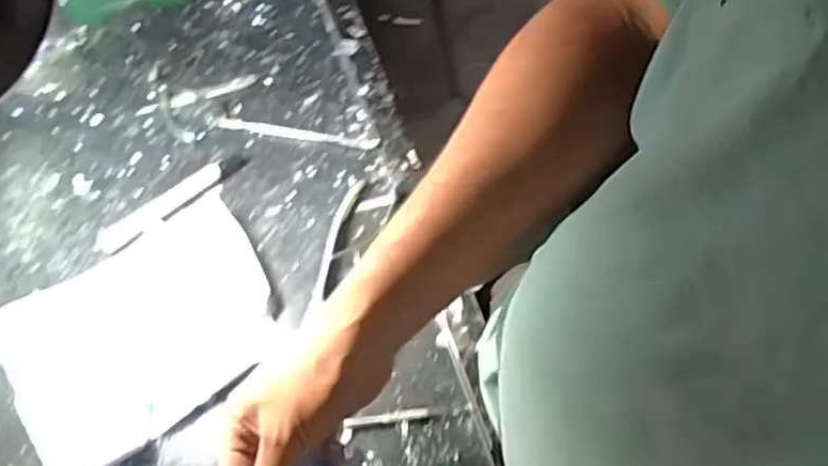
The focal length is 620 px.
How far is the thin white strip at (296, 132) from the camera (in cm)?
62.3
